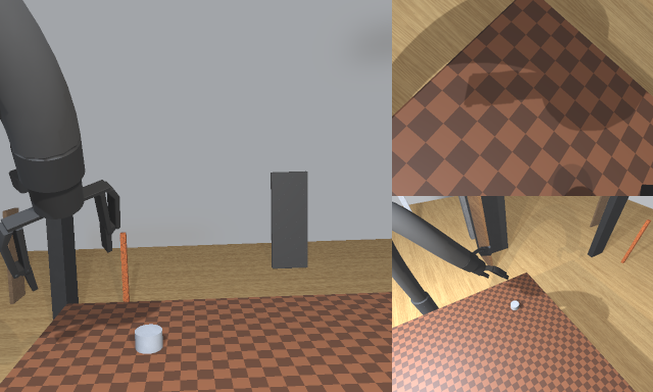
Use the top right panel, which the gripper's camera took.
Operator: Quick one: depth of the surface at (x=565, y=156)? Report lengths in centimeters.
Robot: 30 cm.
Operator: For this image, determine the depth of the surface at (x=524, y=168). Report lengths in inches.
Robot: 11 in.
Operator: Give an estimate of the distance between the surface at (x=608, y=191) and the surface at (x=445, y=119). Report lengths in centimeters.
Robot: 19 cm.
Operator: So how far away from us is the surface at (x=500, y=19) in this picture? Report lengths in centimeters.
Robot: 31 cm.
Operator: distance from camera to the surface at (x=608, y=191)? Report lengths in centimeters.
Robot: 30 cm.
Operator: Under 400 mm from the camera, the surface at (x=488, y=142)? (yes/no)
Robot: Yes.
